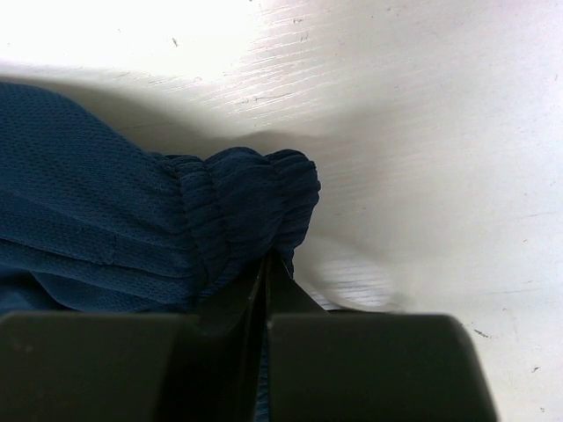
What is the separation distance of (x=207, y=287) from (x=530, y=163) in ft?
0.430

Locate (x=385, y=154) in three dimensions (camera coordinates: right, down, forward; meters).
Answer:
(0.039, -0.025, 0.126)

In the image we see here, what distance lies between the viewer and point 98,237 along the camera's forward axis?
124mm

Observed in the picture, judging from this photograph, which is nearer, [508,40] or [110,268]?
[508,40]

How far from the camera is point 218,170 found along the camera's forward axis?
0.123 m

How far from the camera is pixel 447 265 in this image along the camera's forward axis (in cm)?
16.0

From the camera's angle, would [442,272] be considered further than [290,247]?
Yes

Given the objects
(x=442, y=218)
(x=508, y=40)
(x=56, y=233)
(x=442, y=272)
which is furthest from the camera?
(x=442, y=272)

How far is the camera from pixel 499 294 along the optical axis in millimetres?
170

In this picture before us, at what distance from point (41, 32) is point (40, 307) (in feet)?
0.369

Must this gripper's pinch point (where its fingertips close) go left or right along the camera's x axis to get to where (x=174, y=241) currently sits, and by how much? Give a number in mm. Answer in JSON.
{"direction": "left", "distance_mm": 32}

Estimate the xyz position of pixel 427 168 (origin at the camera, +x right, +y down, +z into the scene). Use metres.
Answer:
(0.056, -0.020, 0.129)

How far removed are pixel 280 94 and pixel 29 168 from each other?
3.42 inches

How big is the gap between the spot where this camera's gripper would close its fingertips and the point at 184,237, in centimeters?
4.0

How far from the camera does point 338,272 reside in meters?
0.170

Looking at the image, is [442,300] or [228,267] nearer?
[228,267]

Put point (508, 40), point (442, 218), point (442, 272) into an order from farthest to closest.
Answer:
1. point (442, 272)
2. point (442, 218)
3. point (508, 40)

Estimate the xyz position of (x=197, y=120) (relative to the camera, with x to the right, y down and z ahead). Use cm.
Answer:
(-3.1, -3.7, 12.4)

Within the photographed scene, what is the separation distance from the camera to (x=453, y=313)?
0.598 ft

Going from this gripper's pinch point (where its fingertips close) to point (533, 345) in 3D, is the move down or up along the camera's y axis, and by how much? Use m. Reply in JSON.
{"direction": "down", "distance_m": 0.057}

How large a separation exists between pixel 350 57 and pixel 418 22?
0.021m

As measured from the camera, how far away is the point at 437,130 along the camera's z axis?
0.390 ft

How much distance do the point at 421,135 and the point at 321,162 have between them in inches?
1.47

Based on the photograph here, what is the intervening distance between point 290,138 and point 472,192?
7.6 cm

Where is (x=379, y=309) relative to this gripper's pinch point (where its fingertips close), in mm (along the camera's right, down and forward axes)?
(61, 32, 36)

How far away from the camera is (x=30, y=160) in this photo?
0.110 meters

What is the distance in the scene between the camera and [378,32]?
3.98 inches
